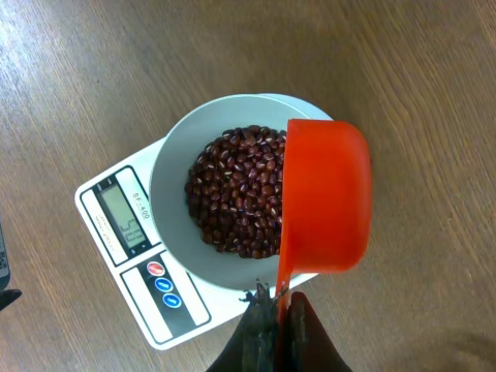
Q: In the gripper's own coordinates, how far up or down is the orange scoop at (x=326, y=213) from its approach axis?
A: 2.4 centimetres up.
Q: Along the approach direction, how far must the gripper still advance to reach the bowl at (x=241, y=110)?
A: Approximately 14.8 centimetres.
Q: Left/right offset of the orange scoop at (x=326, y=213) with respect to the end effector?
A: 1.2 centimetres right.
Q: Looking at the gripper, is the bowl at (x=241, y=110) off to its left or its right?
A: Left.
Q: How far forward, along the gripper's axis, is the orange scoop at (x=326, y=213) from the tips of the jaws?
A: Approximately 1.2 centimetres.
